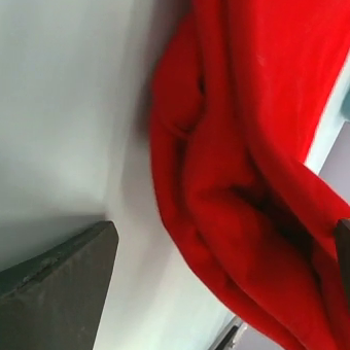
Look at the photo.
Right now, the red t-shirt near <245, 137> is 38 millimeters from the gripper tips.
